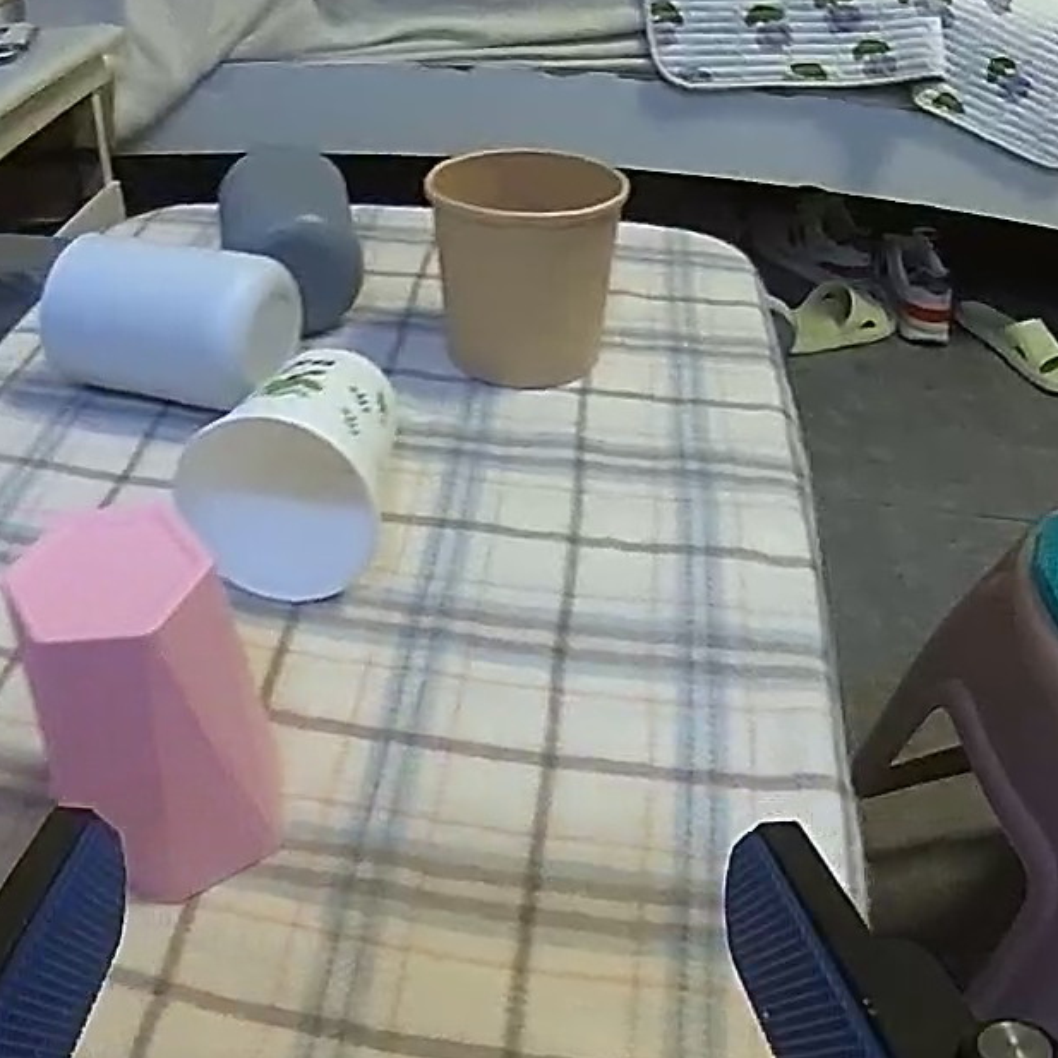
What's the actual width across the pink hexagonal cup at pixel [146, 703]? 5.6 cm
Looking at this photo, is the pink hexagonal cup at pixel [146, 703] or the grey cup at pixel [290, 235] farther from where the picture was taken? the grey cup
I'm curious how wide the tan cup at pixel [523, 264] is. 7.5 cm
Guess how far the white cup at pixel [172, 326] is from the lens. 43.0 cm
